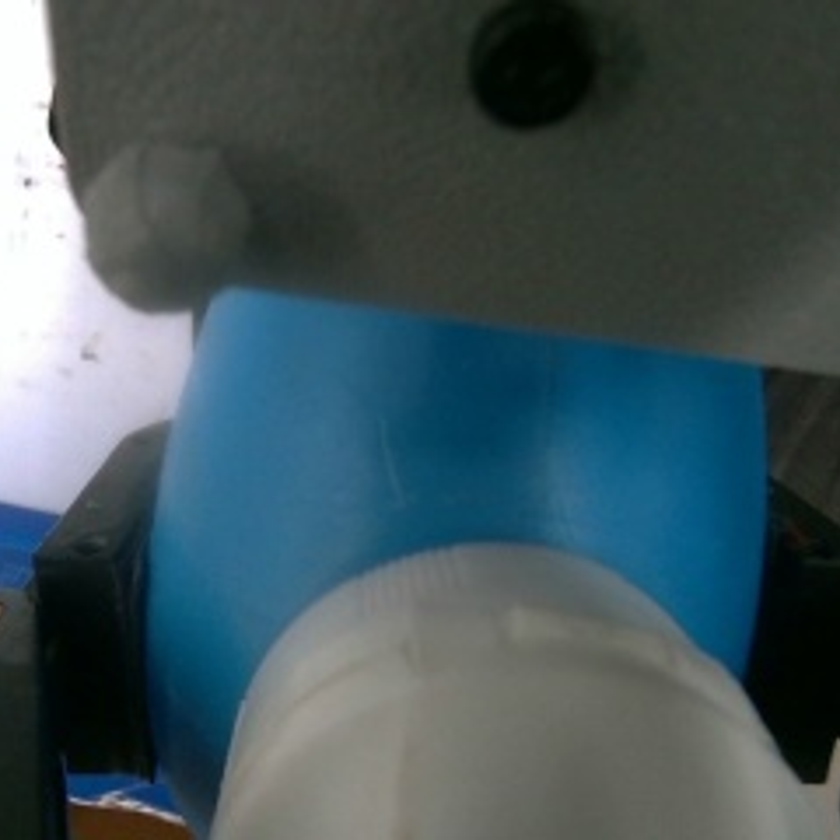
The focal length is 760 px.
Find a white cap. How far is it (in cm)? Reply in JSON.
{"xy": [505, 701], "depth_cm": 5.2}
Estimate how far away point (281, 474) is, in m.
0.07
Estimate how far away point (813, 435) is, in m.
0.43
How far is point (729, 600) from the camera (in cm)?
7.7
